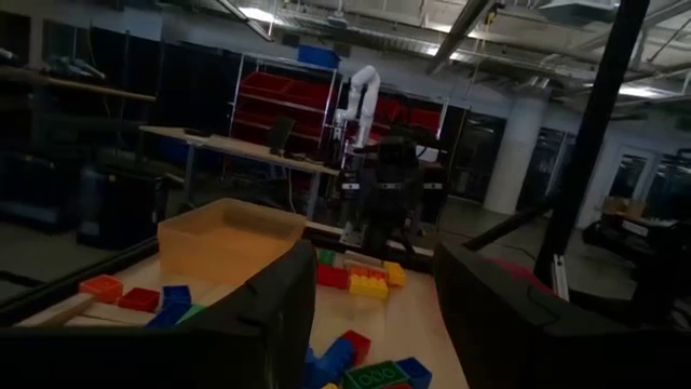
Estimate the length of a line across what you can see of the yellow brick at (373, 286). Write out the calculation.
Real span ≈ 6.1 cm
Edge pixels: (350, 283), (386, 289)
Apparent span = sqrt((386 - 350)^2 + (289 - 283)^2) = 36 px
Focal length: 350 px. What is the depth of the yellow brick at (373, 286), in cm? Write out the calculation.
Distance = focal length * real span / apparent span = 350 * 6.1 / 36 = 59.3 cm
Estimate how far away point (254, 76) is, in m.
4.033
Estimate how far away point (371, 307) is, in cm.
55.8
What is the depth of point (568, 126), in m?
4.821
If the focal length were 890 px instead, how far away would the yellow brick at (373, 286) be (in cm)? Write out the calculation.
Distance = focal length * real span / apparent span = 890 * 6.1 / 36 = 150.8 cm
